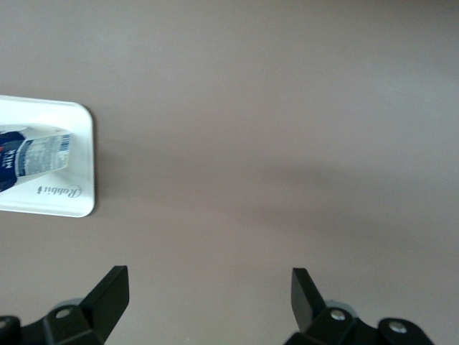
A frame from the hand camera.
(1) sideways offset the blue milk carton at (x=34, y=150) vs gripper
Answer in a sentence.
Solution: My estimate is 296 mm to the left.
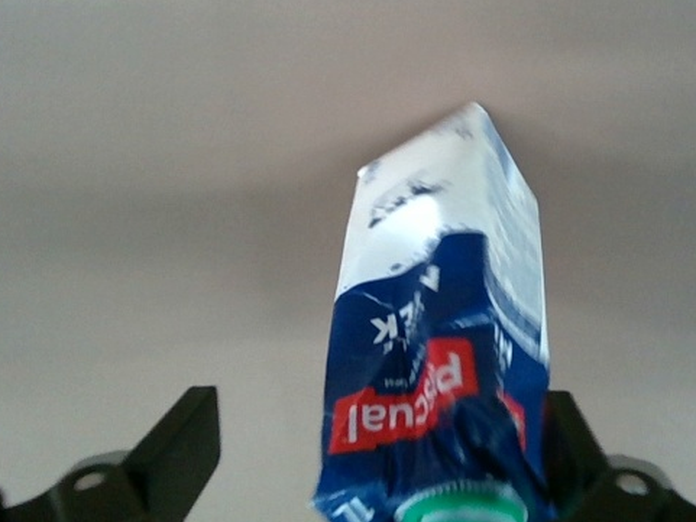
(2) sideways offset the green cap vs gripper
Answer in a sentence.
Solution: My estimate is 18 mm to the right.
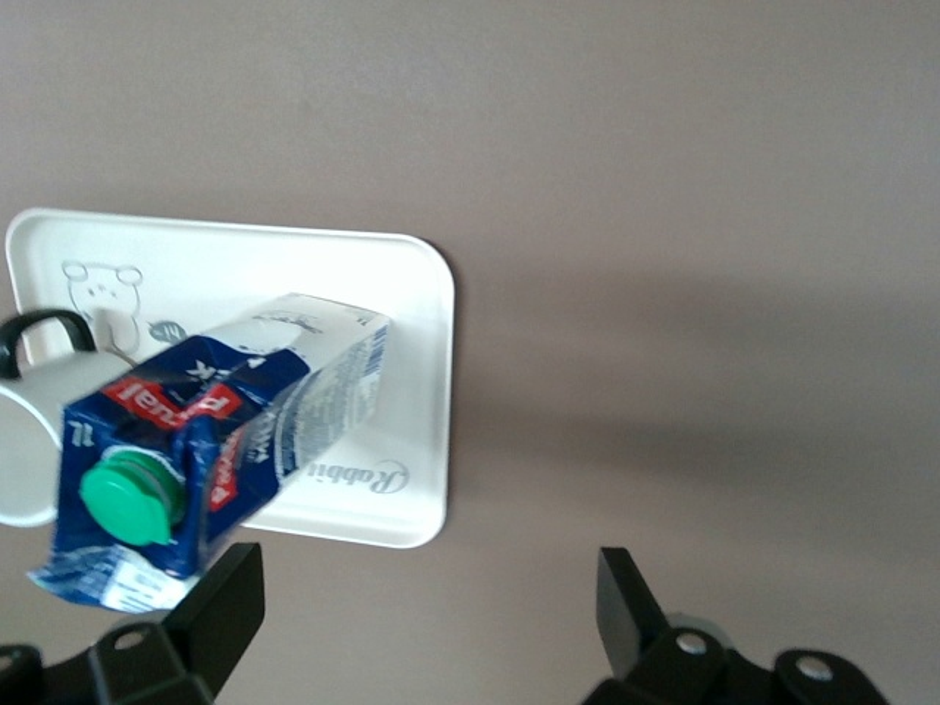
(3) sideways offset the cup vs gripper
Answer in a sentence.
Solution: My estimate is 242 mm to the left.
